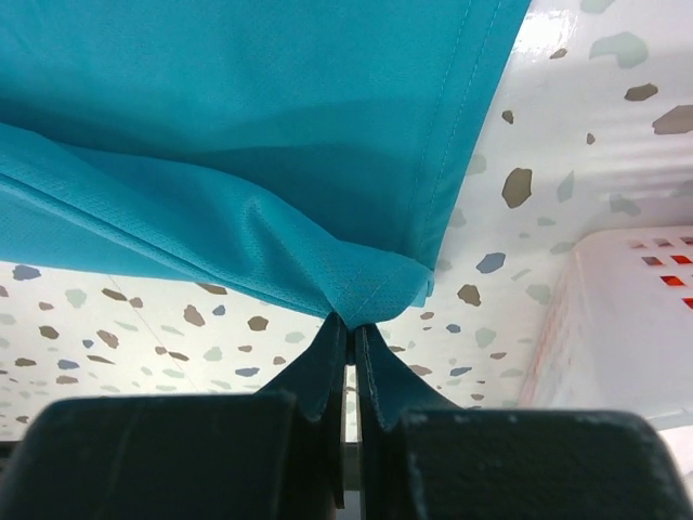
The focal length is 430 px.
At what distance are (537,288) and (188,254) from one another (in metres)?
0.174

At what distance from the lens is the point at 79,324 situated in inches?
10.72

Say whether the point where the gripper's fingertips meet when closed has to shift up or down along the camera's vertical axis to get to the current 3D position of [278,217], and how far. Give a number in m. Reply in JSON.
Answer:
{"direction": "up", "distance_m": 0.037}

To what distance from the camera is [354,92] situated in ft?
0.508

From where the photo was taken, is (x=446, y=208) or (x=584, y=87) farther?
(x=446, y=208)

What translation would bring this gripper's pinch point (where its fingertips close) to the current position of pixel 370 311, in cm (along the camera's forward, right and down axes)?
(-0.7, 0.7, -0.3)

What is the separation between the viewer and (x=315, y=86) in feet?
0.503

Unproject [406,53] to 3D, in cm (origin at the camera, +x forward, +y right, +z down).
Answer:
(14.4, 1.7, -7.3)

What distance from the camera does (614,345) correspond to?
0.456ft

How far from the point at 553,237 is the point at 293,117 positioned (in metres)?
0.131

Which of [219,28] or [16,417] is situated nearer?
[219,28]

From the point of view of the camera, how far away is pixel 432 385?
1.000 ft

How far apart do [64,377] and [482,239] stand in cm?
32.6

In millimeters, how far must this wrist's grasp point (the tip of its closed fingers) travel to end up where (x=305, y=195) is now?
64

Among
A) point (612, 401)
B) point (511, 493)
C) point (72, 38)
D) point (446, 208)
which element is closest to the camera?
point (511, 493)

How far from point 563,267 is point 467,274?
48 mm

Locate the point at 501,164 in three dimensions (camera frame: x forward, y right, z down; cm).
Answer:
(17.4, 6.0, -4.2)

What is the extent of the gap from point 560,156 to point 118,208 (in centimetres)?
17.8

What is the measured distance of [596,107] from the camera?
155 mm

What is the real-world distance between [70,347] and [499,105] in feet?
1.011

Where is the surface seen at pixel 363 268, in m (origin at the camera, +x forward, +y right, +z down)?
(0.151, 0.003, 0.000)

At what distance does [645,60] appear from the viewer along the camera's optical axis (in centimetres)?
14.2

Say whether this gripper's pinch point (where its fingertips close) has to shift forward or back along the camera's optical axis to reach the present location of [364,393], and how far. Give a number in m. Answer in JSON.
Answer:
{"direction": "back", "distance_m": 0.070}

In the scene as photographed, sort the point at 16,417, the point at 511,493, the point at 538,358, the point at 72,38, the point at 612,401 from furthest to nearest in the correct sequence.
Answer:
the point at 16,417 → the point at 538,358 → the point at 72,38 → the point at 612,401 → the point at 511,493

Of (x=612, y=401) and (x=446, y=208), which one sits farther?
(x=446, y=208)

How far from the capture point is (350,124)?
16.4 centimetres

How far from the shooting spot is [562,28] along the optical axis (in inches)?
5.39
